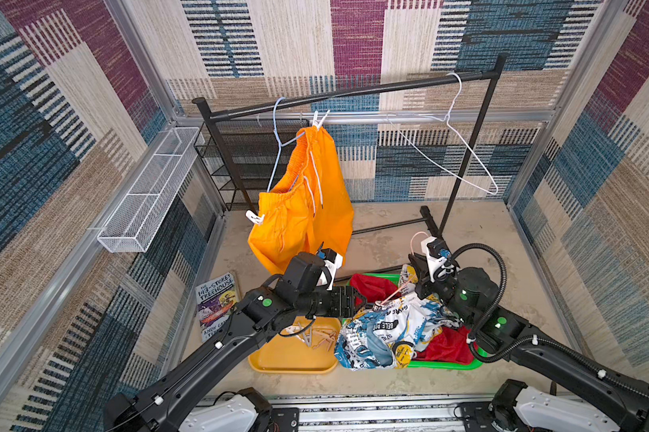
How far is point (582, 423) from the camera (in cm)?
51.7
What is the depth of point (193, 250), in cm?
108.0
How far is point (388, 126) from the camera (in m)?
1.01
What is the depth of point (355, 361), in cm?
71.9
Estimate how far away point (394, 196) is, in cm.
125.5
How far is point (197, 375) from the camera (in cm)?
43.1
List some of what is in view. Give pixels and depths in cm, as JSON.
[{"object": "aluminium base rail", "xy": [437, 431], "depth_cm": 74.2}, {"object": "white wire mesh basket", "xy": [134, 223], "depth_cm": 72.1}]
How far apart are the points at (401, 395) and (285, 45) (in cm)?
98.5
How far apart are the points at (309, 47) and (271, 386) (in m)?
0.91
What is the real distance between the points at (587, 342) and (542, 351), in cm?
53.3
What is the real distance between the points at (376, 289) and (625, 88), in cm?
79.1
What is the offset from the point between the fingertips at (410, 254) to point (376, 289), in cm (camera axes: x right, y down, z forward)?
-7.4, 11.0, 13.9
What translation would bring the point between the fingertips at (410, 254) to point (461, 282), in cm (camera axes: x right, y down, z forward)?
5.8, 3.6, -18.9
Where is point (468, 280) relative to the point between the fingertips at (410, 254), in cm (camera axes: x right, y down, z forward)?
7.1, 3.3, -18.8
